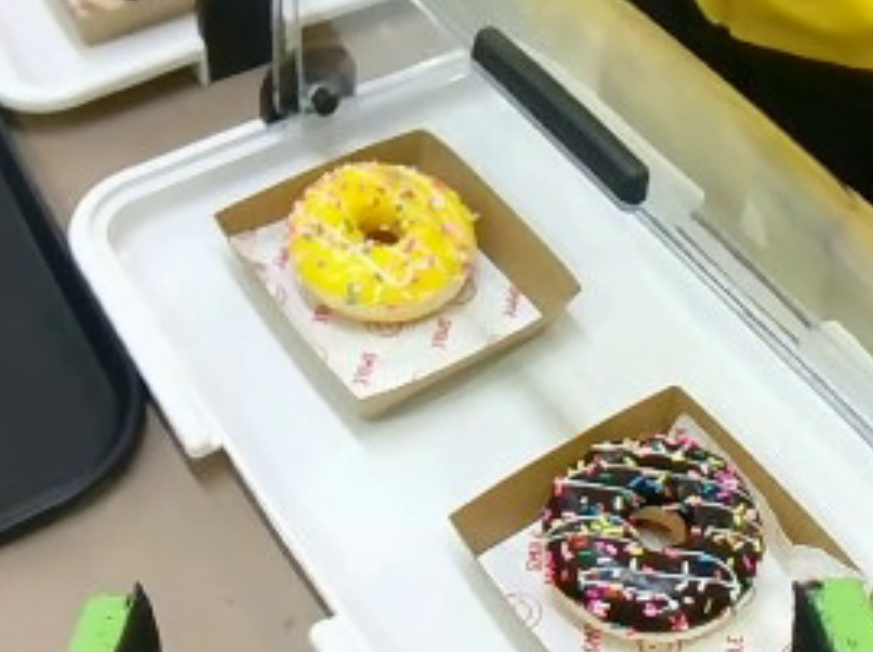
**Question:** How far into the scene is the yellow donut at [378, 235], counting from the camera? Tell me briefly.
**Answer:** Roughly 58.6 cm from the viewpoint.

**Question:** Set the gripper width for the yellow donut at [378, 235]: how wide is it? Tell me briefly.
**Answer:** Roughly 9.1 cm.

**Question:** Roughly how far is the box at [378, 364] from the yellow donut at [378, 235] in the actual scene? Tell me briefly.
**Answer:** Approximately 7.0 cm.

